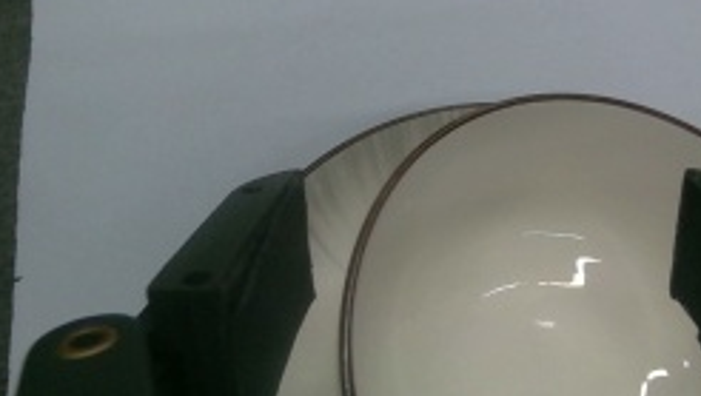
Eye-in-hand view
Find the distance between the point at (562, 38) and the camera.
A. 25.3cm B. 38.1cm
A
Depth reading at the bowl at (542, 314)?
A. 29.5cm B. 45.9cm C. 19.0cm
C
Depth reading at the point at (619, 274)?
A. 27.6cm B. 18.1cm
B
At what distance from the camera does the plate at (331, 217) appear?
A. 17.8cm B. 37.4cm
A
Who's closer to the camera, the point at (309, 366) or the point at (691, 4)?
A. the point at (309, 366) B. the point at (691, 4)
A
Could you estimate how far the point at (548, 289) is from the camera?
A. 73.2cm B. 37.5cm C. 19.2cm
C
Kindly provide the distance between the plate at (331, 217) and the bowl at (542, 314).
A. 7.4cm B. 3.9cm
A
